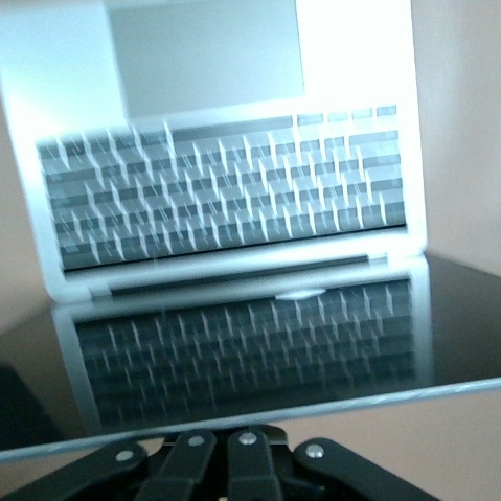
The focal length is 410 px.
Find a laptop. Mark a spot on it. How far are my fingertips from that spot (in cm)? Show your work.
Where the fingertips would meet: at (233, 408), depth ≈ 16.4 cm
Laptop: at (200, 140), depth ≈ 30.2 cm
Forward = object depth − fingertip depth = 30.2 − 16.4 = 13.8 cm
Right of the fingertips ≈ -3.3 cm
Down from the fingertips ≈ -14.8 cm
Straight-line distance = √(forward² + right² + down²) = √(13.8² + (-3.3)² + (-14.8)²) = 20.5 cm
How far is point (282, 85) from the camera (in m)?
0.30
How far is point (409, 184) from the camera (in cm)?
31.4
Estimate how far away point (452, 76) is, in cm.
30.6
